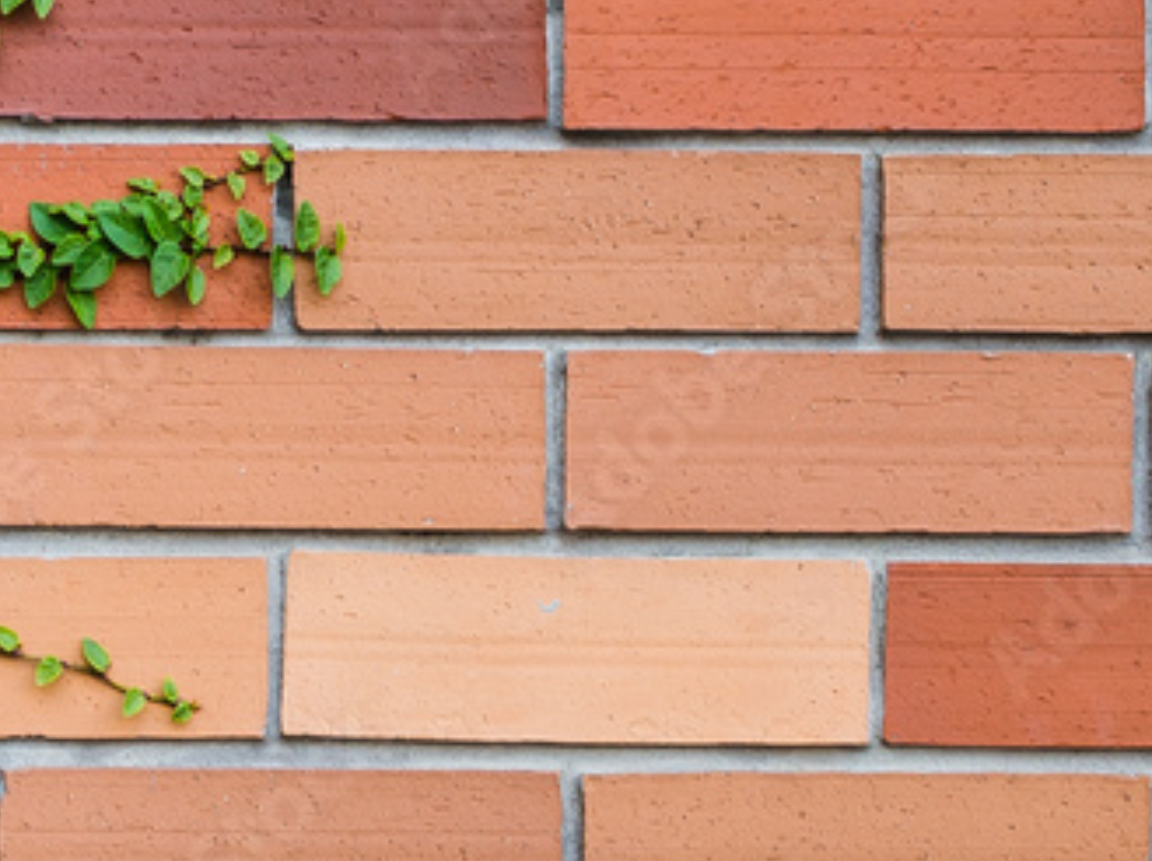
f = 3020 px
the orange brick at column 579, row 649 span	0.212 meters
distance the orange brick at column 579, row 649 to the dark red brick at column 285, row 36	0.251 meters
